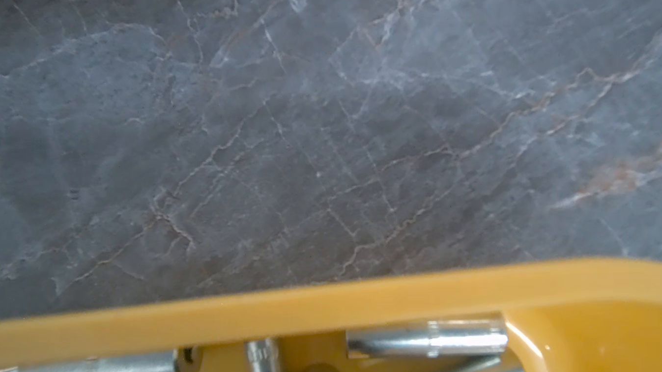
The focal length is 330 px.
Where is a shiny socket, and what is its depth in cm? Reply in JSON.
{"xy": [455, 336], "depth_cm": 9.7}
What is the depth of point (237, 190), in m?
0.115
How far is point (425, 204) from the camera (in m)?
0.114
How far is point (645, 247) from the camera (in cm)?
11.3
